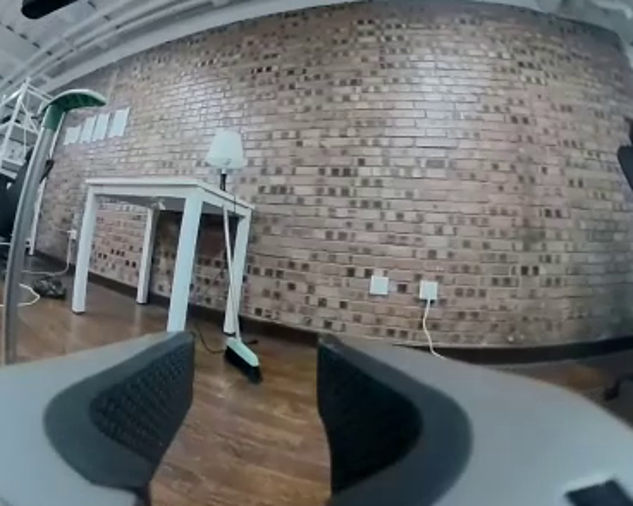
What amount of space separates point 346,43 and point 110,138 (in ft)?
6.740

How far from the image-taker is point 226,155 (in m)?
1.153

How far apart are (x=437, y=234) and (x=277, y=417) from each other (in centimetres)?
105.0

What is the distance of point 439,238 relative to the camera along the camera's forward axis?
126.8 centimetres

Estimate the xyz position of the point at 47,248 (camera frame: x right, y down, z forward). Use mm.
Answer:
(-2628, 90, 1746)

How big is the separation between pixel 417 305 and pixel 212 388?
3.173ft

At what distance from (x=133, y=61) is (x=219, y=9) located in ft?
3.310

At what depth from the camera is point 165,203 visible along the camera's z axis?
1.131m

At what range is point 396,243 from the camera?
130.1 centimetres

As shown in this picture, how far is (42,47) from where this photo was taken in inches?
59.91

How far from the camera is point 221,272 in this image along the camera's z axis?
1.440 metres

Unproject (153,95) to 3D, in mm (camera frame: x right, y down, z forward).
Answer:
(-1287, -1253, 1564)

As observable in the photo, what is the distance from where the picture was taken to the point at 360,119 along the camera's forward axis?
4.361 ft

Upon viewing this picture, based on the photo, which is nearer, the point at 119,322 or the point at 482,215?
the point at 119,322

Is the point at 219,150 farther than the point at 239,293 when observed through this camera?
No

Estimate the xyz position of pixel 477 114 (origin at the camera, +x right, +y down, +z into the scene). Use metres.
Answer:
(0.919, -0.707, 1.229)

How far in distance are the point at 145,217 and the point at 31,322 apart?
101.7 centimetres

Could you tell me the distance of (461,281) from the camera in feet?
4.084

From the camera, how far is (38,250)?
1776mm

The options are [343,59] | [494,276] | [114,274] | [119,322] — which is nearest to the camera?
[119,322]

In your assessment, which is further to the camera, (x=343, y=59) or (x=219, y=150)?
(x=343, y=59)

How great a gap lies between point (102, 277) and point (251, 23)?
2321 millimetres

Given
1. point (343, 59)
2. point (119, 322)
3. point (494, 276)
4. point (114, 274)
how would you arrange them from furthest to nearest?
point (114, 274) → point (343, 59) → point (494, 276) → point (119, 322)
